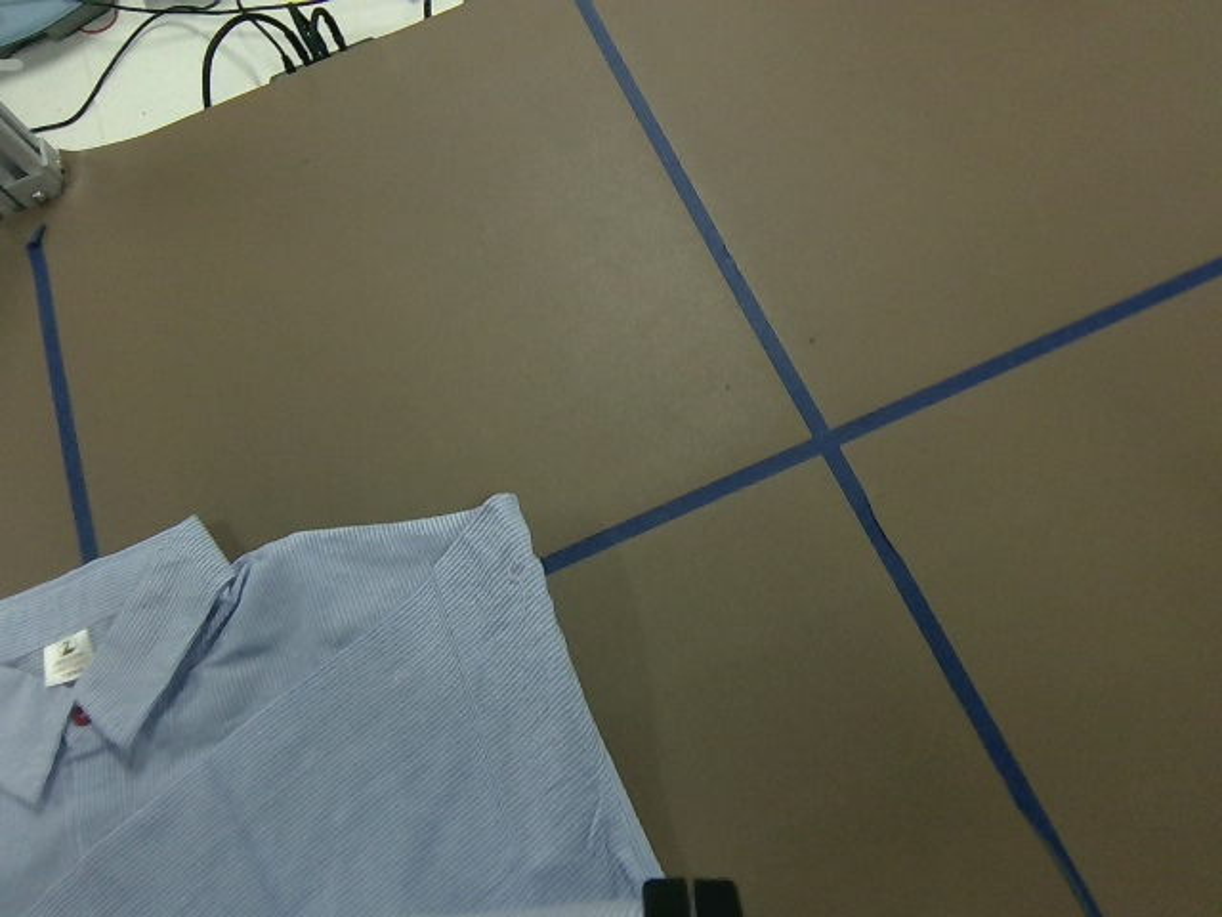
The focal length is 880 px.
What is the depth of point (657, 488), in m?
0.469
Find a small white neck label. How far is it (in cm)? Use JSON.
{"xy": [65, 660], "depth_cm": 46.7}
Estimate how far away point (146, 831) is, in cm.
42.0
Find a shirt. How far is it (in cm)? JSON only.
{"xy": [337, 721], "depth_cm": 42.9}
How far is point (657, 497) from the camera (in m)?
0.467
